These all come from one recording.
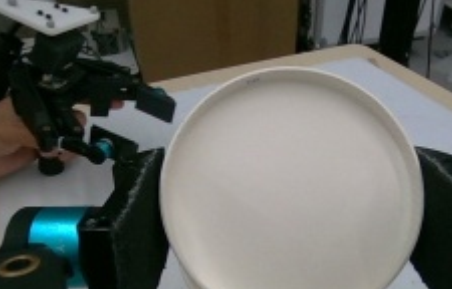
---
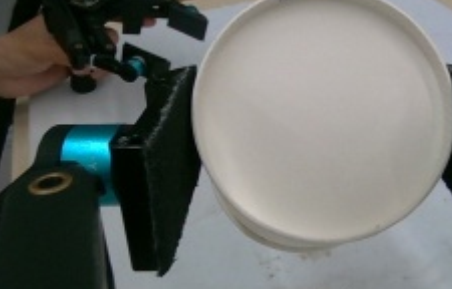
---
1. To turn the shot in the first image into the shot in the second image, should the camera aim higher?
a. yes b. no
b
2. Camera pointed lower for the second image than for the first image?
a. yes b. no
a
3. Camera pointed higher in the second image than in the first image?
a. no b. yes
a
